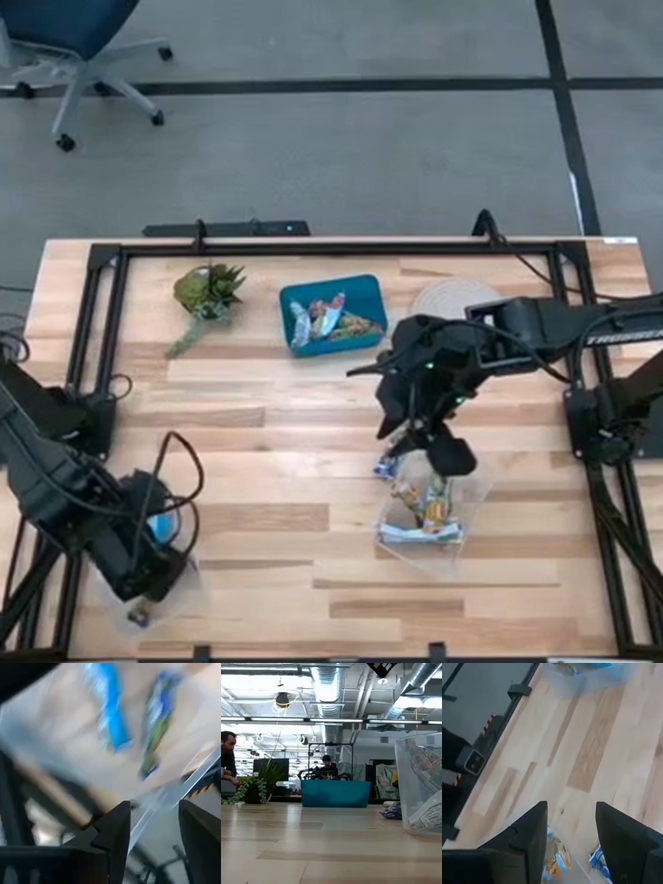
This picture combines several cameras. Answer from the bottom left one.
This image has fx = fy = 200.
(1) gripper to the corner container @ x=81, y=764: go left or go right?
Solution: Left.
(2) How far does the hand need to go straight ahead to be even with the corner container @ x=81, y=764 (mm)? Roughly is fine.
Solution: 186 millimeters.
